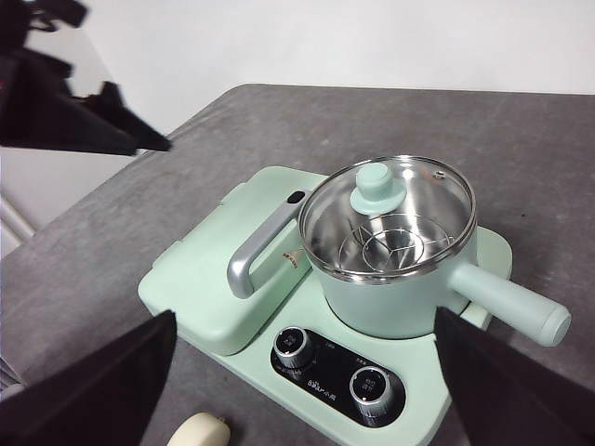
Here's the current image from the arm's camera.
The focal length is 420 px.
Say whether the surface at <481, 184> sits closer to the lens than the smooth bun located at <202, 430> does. No
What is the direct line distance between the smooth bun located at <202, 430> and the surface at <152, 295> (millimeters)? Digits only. 158
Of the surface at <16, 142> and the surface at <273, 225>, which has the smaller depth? surface at <16, 142>
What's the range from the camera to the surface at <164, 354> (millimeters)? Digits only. 112
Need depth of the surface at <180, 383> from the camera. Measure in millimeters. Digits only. 478
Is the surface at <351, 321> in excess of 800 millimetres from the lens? No
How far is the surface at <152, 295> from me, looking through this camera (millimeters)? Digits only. 471
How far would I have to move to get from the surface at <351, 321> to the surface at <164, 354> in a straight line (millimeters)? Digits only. 295
